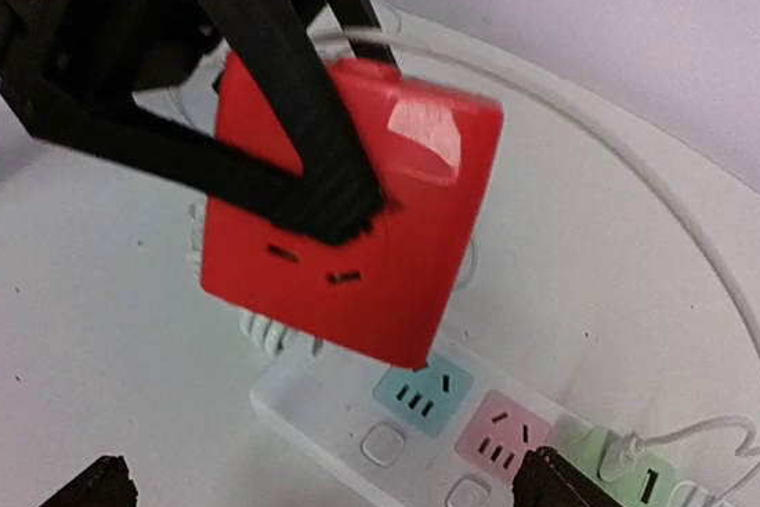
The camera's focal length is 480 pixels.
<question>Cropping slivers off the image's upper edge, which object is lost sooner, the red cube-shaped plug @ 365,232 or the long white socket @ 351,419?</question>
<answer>the red cube-shaped plug</answer>
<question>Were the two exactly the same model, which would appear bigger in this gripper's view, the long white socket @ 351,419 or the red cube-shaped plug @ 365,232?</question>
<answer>the red cube-shaped plug</answer>
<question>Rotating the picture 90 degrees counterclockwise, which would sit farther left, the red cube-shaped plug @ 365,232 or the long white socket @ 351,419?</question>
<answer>the red cube-shaped plug</answer>
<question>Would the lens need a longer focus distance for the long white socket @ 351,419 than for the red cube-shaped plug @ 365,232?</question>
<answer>yes</answer>
